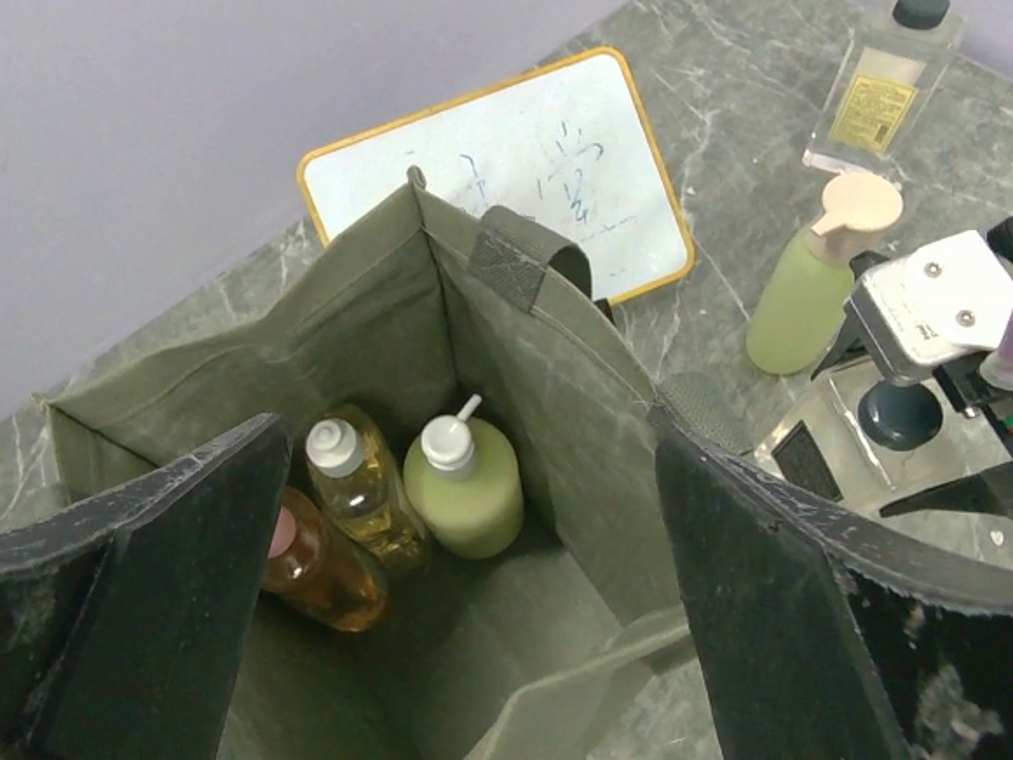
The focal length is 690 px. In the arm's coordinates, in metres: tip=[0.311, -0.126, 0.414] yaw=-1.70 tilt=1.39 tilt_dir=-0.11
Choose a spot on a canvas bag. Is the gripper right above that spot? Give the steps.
Canvas bag: at (509, 656)
Going straight down, the gripper lands at: (543, 642)
Gap right in the image ~ -0.024 m
Gap up in the image ~ -0.008 m
Image right, in the arm's axes = (cos(yaw), sin(yaw)) = (cos(-1.70), sin(-1.70)) = (-0.129, -0.992)
Image up, in the arm's axes = (-sin(yaw), cos(yaw)) = (0.992, -0.129)
Move = gap right * image right + gap up * image up = -0.024 * (-0.129, -0.992) + (-0.008) * (0.992, -0.129) = (-0.005, 0.025) m
New position = tip + move = (0.311, -0.126) + (-0.005, 0.025) = (0.306, -0.101) m
Distance to move = sqrt((-0.005)**2 + 0.025**2) = 0.025 m
Lined up (within 0.02 m)? 0.025 >= 0.02, so no
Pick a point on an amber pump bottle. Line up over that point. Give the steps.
Amber pump bottle: at (316, 569)
Going straight down, the gripper lands at: (543, 642)
Gap right in the image ~ -0.123 m
Gap up in the image ~ 0.024 m
Image right, in the arm's axes = (cos(yaw), sin(yaw)) = (cos(-1.70), sin(-1.70)) = (-0.129, -0.992)
Image up, in the arm's axes = (-sin(yaw), cos(yaw)) = (0.992, -0.129)
Move = gap right * image right + gap up * image up = -0.123 * (-0.129, -0.992) + 0.024 * (0.992, -0.129) = (0.040, 0.119) m
New position = tip + move = (0.311, -0.126) + (0.040, 0.119) = (0.351, -0.007) m
Distance to move = sqrt(0.040**2 + 0.119**2) = 0.126 m
Lined up to begin with (within 0.02 m)? 0.126 >= 0.02, so no
